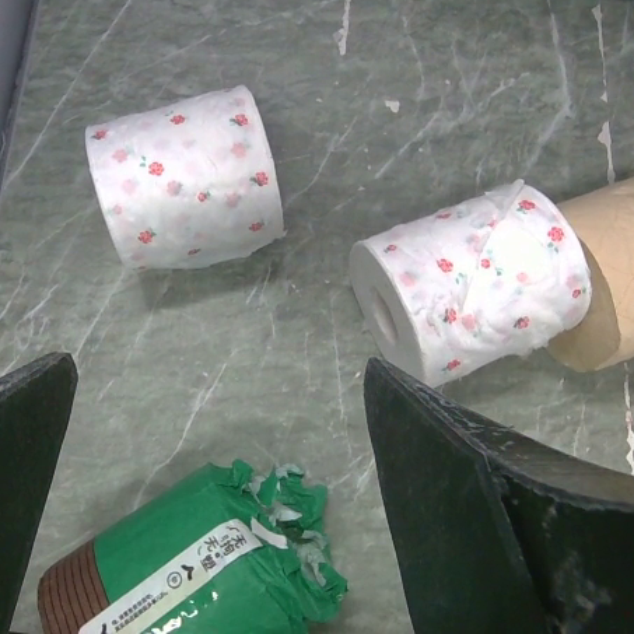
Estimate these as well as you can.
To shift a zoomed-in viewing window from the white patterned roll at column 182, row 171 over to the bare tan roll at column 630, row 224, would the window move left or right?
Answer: right
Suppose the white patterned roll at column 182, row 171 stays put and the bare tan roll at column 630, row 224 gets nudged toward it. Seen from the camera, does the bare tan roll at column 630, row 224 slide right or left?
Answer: left
